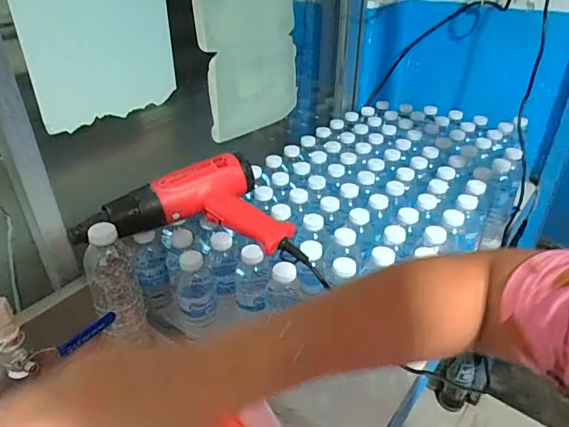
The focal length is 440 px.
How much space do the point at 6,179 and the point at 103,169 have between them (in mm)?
285

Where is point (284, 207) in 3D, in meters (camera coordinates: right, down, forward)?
(-0.001, -0.009, 0.700)

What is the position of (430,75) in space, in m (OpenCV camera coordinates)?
(0.385, -0.365, 1.169)

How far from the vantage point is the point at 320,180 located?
0.785 meters

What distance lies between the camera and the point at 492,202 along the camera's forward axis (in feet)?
2.799

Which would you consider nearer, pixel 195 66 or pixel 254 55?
pixel 254 55

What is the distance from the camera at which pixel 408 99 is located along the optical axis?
48.88 inches

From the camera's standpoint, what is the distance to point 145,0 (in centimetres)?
59.9

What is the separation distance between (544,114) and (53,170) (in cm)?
104.3

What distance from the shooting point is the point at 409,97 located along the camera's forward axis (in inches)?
48.50

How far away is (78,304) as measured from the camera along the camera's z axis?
0.664 m

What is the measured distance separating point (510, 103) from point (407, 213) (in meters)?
0.783

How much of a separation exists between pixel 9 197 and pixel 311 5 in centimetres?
81.1

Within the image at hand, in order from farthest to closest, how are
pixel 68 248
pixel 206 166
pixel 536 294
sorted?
1. pixel 206 166
2. pixel 68 248
3. pixel 536 294

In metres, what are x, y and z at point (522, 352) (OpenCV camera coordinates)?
(0.161, 0.094, 0.300)

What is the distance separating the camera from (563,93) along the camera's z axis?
3.195 ft

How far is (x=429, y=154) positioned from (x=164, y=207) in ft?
1.727

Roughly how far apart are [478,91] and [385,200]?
69.4cm

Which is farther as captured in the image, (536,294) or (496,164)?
(496,164)

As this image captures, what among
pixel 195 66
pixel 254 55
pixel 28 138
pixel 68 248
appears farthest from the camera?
pixel 195 66

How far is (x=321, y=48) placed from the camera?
1.103 metres

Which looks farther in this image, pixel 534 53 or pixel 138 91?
pixel 534 53

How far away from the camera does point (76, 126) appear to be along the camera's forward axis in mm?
575
